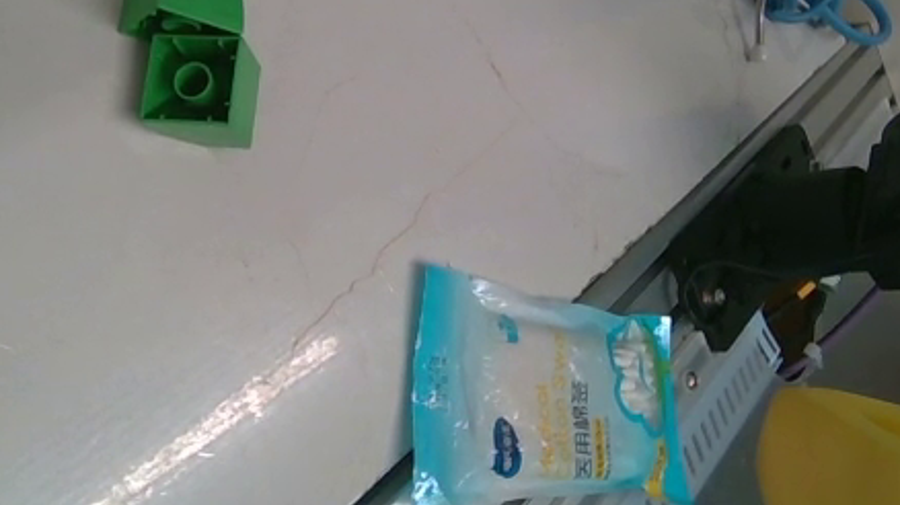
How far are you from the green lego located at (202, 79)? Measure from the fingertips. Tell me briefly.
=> approx 19.0 centimetres
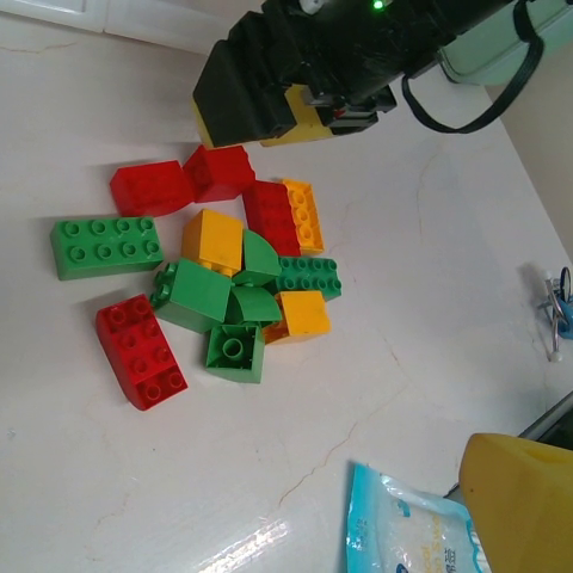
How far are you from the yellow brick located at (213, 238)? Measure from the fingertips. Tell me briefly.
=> approx 22.7 centimetres
